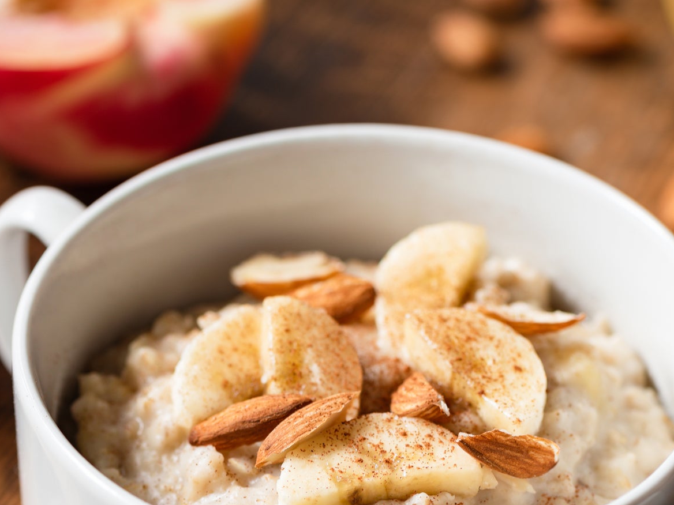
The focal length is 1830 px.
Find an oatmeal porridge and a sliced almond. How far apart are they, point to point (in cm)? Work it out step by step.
Oatmeal porridge: at (376, 404), depth ≈ 33.5 cm
Sliced almond: at (245, 421), depth ≈ 31.8 cm
Difference across the image ≈ 2.3 cm
Depth difference = 33.5 - 31.8 = 1.7 cm
Distance = sqrt(difference across the image^2 + depth difference^2) = sqrt(2.3^2 + 1.7^2) = 2.9 cm
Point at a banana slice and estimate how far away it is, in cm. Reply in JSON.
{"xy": [372, 466], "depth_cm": 30.7}
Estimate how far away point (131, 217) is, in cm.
34.6
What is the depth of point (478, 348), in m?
0.332
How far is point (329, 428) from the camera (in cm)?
31.5
